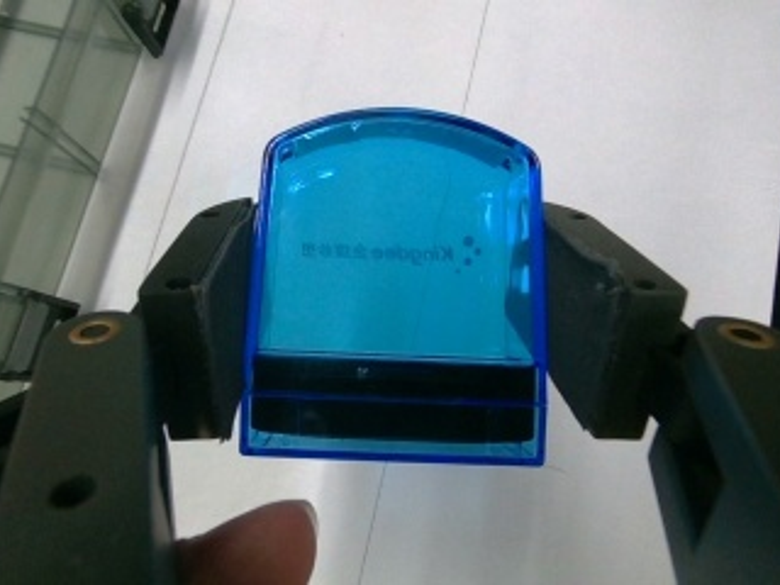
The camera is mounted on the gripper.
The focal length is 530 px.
### How wide do my fingers need to spread to hold the blue box at pixel x=398, y=340 (cm)? Number only.
5.1

